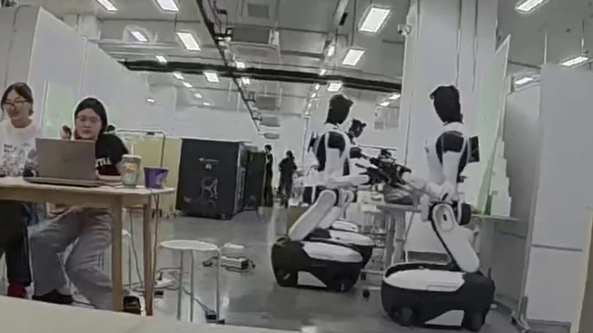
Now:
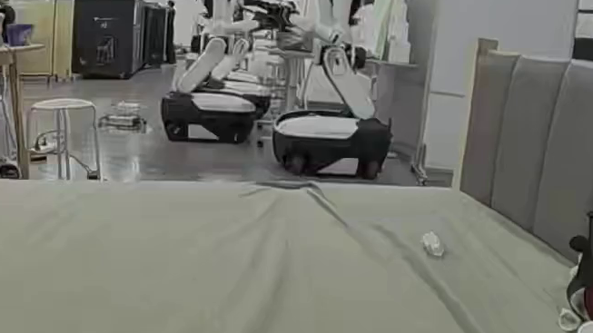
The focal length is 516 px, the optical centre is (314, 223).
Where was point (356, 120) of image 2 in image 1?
[462, 273]
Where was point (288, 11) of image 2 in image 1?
[401, 169]
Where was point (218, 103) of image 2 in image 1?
[327, 252]
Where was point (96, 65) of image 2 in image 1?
[200, 204]
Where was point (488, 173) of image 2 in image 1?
out of view
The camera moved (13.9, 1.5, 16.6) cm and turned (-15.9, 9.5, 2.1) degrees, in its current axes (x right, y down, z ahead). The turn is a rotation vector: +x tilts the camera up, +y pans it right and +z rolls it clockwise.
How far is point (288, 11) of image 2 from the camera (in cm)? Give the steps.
Same point in image 1: (401, 169)
Lens distortion: too large to triangulate
Depth by eye ≈ 271.9 cm
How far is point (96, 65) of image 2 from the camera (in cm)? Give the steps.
Same point in image 1: (200, 204)
Lens distortion: too large to triangulate
Depth by eye ≈ 707.9 cm
